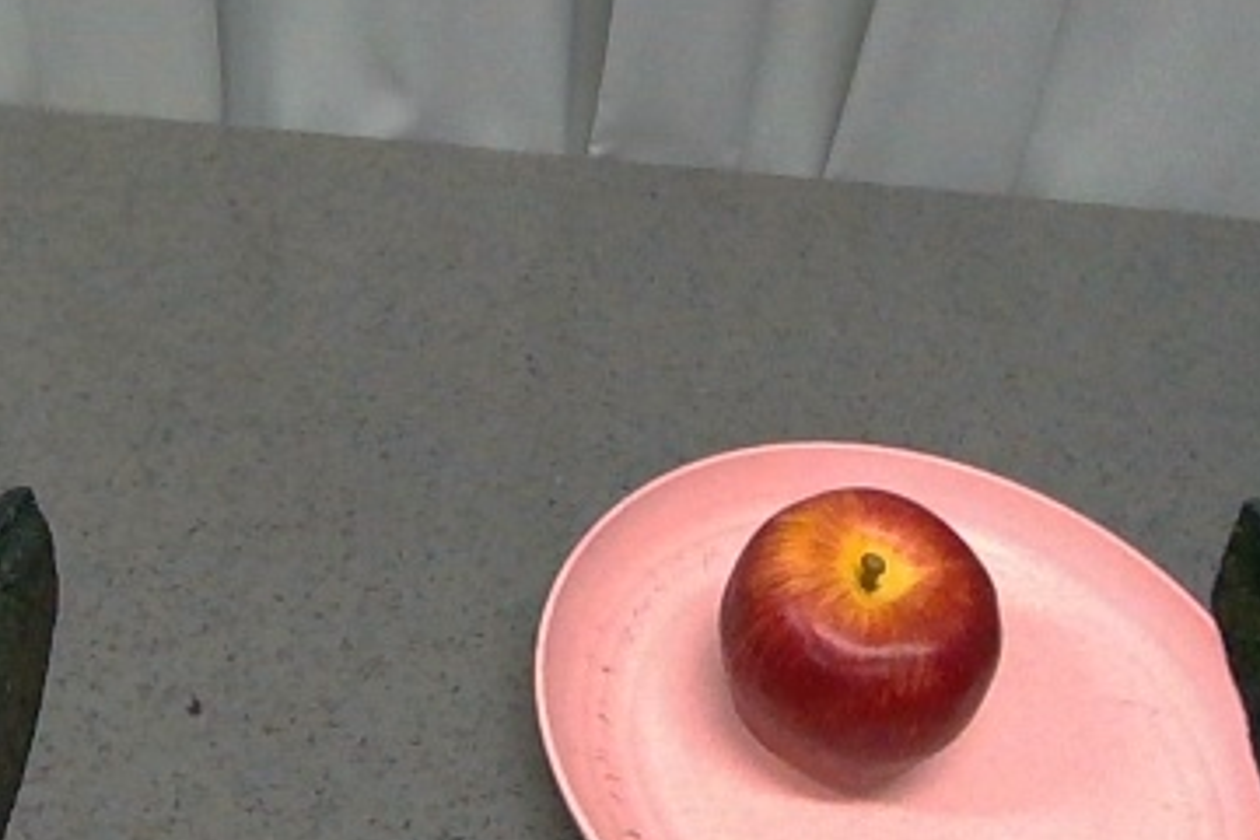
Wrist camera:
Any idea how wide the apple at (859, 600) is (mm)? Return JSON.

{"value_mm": 78}

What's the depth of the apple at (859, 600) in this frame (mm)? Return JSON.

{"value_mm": 391}

